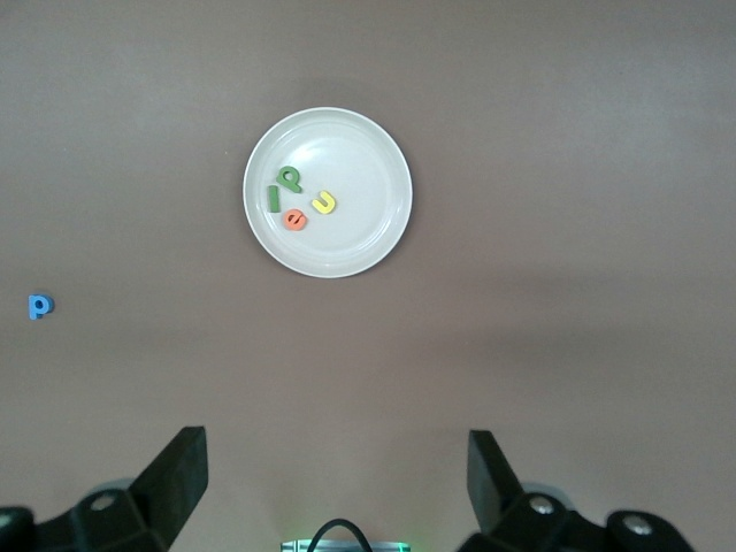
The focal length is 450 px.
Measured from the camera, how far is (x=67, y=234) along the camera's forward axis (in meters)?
0.555

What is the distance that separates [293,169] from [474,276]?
0.259 m

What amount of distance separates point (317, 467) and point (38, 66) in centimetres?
61.2

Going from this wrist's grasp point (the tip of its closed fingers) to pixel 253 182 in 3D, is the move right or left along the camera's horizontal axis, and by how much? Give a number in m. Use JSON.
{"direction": "left", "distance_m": 0.128}

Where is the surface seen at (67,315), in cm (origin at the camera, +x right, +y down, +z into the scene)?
(-40.0, 5.0, 58.1)

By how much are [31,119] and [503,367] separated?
658 mm

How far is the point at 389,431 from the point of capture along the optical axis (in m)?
0.613

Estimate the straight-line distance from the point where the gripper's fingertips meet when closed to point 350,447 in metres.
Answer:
0.491

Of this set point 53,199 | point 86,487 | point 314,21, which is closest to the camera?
point 314,21

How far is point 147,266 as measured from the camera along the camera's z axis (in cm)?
56.6

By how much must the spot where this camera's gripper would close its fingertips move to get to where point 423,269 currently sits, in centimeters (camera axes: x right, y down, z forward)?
(7.8, -7.0, 40.0)

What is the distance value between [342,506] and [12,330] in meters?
0.512

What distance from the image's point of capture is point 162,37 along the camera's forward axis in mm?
502

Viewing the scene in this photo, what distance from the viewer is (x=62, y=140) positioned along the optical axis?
529mm

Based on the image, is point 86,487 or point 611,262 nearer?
point 611,262

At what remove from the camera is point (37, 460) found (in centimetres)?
63.2

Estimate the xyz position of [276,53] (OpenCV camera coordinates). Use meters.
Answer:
(-0.108, -0.257, 0.507)

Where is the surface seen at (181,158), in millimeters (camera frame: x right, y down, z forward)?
(-229, -144, 534)

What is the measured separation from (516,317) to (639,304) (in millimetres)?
160

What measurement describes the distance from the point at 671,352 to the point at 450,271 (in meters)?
0.317

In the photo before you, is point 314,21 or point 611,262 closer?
point 314,21

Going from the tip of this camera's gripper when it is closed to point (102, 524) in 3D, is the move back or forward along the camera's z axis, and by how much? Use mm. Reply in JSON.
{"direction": "back", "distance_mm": 66}

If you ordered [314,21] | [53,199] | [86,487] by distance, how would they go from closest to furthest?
[314,21] → [53,199] → [86,487]

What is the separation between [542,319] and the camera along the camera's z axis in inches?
22.65

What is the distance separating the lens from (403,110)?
52.2 cm

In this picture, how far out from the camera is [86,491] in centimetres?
64.5
